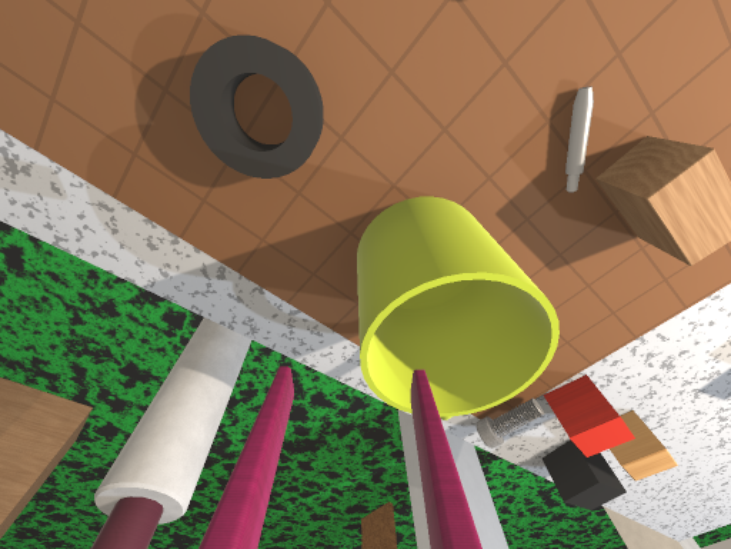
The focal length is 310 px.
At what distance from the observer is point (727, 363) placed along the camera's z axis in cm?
27.6

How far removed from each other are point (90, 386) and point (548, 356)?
75.05 inches

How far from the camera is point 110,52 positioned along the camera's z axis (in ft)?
0.473

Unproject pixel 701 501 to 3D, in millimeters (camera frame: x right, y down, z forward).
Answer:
(452, 304, 421)

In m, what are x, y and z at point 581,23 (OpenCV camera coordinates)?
(0.100, -0.116, 0.145)

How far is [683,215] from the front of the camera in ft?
0.515

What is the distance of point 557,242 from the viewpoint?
20.5 cm

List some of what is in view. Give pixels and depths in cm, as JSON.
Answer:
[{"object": "bolt", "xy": [507, 422], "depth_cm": 28.1}, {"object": "mug", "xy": [447, 322], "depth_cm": 20.7}, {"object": "cube", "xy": [581, 476], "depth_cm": 30.7}, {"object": "block", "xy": [673, 196], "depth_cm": 15.2}, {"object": "plug", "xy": [578, 136], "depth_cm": 16.4}]

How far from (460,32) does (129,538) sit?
466 millimetres

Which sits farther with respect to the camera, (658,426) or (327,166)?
(658,426)

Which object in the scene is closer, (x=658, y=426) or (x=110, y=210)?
(x=110, y=210)

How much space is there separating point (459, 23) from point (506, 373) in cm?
16.7

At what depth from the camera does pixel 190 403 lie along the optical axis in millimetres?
388

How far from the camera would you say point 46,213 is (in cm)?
18.2

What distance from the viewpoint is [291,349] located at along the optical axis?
24.6 cm

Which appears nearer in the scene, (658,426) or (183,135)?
(183,135)

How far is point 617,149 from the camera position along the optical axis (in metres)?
0.176

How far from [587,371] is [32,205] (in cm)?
41.5
